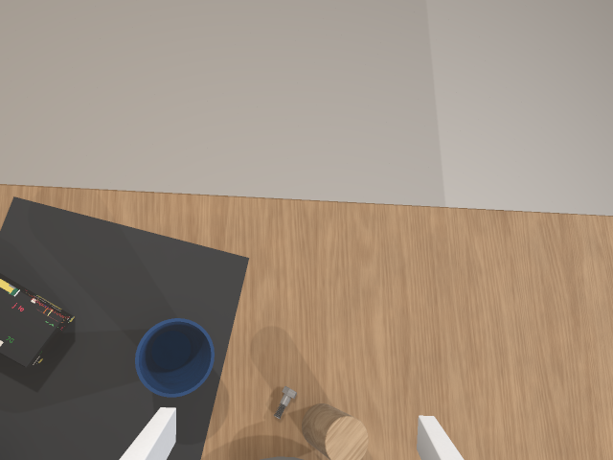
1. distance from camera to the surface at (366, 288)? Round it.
Depth: 24 inches.
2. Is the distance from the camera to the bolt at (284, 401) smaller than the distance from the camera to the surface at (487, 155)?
yes
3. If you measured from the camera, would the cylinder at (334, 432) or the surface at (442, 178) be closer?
Pretty sure it's the cylinder at (334, 432).
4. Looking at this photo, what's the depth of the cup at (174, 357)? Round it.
It's roughly 20 inches from the lens.
